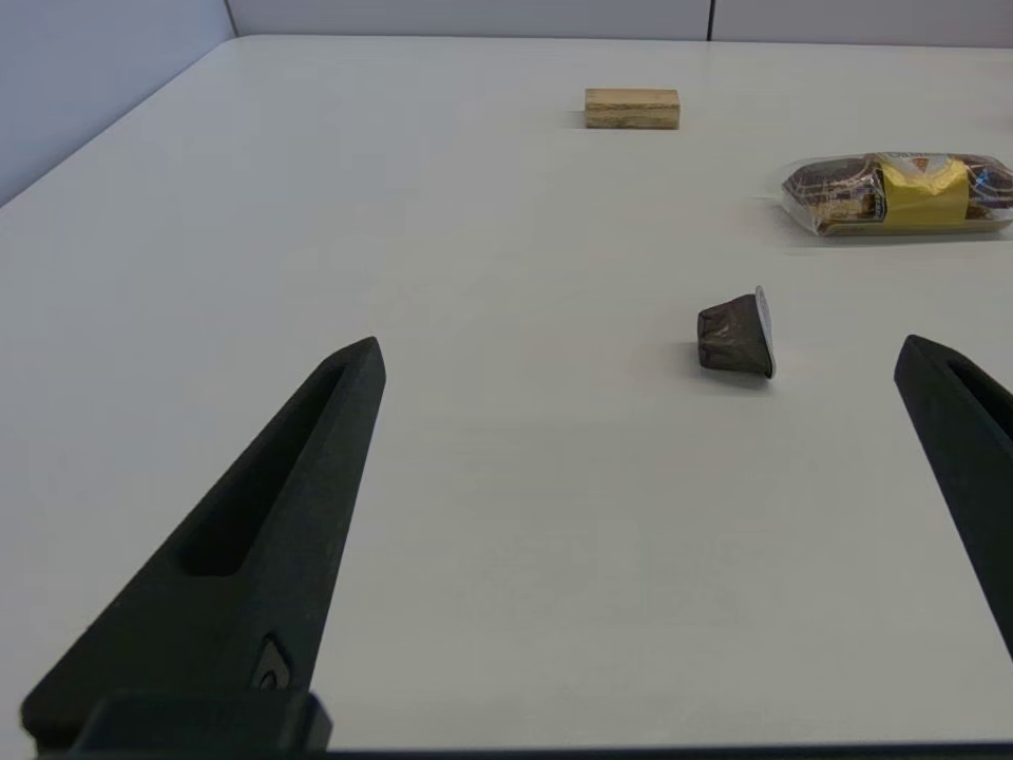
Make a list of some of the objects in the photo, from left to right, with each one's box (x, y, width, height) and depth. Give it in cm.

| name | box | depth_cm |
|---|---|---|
| wooden block | [585, 89, 95, 41] | 42.3 |
| brown coffee capsule | [697, 287, 78, 91] | 25.4 |

